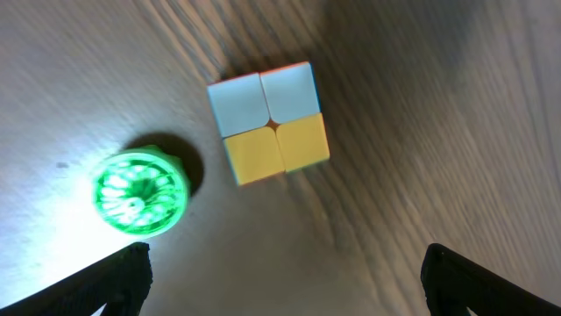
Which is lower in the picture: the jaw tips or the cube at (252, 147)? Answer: The jaw tips.
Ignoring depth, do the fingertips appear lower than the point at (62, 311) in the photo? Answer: No.
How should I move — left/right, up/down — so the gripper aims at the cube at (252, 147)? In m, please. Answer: 0.014 left / 0.018 up
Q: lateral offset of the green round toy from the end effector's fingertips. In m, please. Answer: 0.075 left
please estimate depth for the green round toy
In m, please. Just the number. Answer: 0.152
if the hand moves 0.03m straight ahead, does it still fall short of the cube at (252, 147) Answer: Yes.
